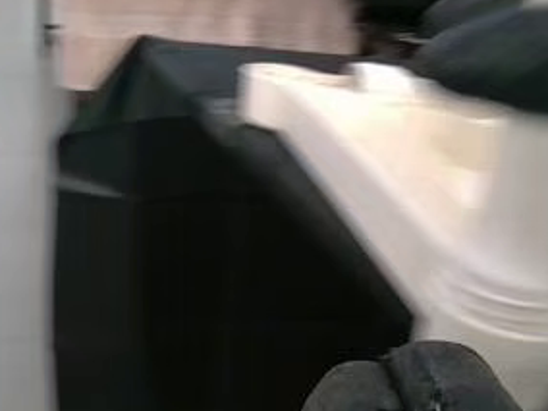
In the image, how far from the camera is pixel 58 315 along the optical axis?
33.14 inches

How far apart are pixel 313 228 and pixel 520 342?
0.640 feet

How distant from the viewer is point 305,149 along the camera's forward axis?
472 mm

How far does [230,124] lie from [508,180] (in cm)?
33.3

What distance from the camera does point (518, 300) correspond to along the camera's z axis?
0.871 feet

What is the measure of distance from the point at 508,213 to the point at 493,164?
0.017 meters

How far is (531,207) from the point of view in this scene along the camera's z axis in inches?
9.99

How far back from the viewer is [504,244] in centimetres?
26.4

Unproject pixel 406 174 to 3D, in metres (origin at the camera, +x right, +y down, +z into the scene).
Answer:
(0.064, -0.015, 0.383)

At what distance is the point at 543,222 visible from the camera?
10.05 inches

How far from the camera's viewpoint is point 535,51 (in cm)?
20.6

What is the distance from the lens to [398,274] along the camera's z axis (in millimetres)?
346

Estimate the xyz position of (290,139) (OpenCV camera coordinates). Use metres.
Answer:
(0.011, -0.040, 0.501)

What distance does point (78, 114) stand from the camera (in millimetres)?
797

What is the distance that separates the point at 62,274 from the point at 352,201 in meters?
0.497

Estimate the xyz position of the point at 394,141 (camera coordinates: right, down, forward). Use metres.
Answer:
(0.067, -0.035, 0.438)
